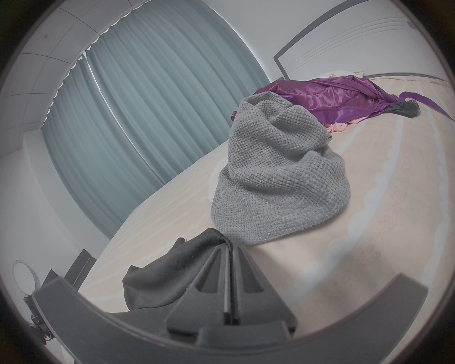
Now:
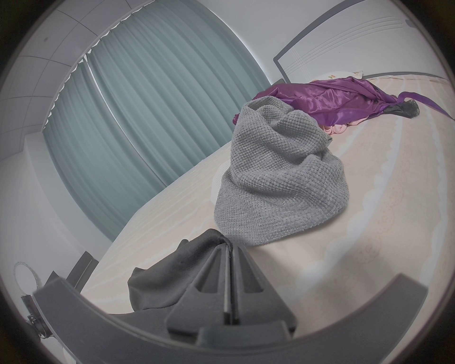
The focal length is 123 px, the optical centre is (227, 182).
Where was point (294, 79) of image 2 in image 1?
[294, 77]
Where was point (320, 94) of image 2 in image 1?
[321, 92]
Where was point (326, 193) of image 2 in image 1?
[327, 191]
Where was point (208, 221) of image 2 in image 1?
[205, 219]
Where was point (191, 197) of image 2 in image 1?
[189, 195]
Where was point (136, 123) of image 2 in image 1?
[134, 120]
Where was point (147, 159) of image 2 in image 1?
[146, 157]
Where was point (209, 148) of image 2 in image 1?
[208, 147]
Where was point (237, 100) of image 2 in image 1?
[237, 98]
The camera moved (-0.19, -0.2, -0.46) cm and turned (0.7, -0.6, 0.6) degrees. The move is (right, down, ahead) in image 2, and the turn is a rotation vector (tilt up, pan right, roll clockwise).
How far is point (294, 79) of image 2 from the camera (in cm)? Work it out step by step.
Match in image 1: (294, 77)
Lens distortion: too large to triangulate
Estimated depth ≈ 78.9 cm
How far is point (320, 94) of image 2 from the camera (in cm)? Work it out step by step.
Match in image 1: (321, 92)
Lens distortion: too large to triangulate
Estimated depth ≈ 18.5 cm
